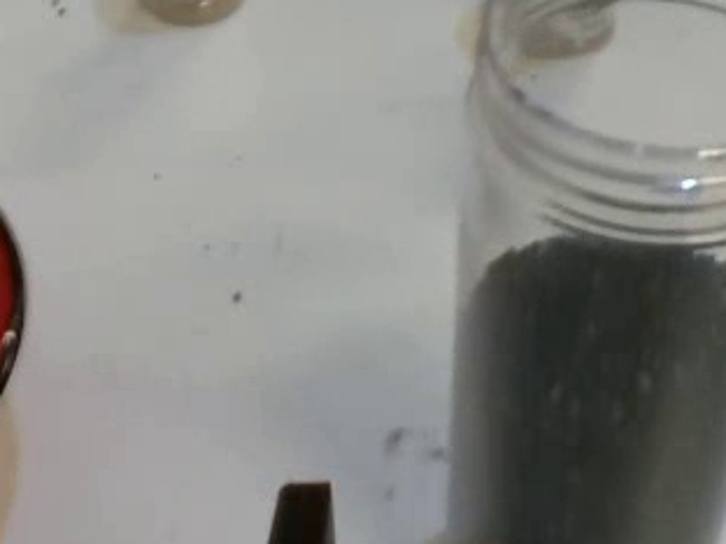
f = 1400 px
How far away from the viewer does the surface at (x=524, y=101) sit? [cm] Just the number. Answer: 21.4
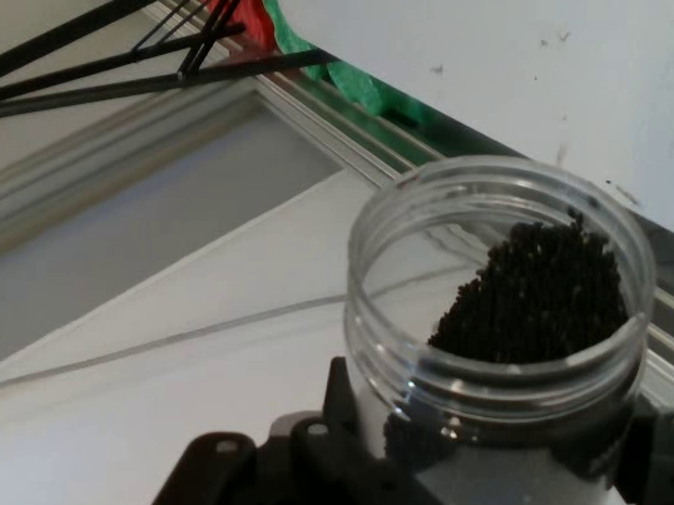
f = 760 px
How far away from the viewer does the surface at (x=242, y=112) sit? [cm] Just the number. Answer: 112.8
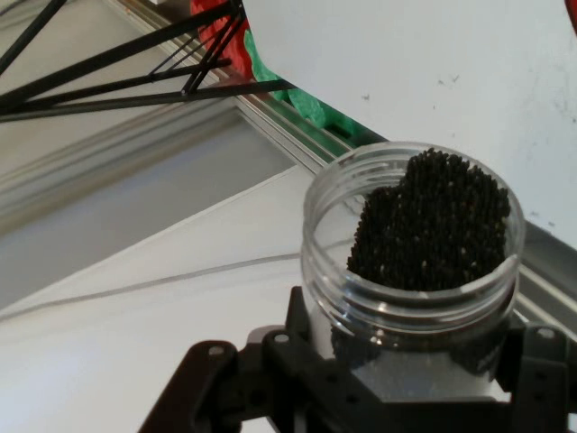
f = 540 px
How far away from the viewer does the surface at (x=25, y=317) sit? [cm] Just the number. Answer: 79.1
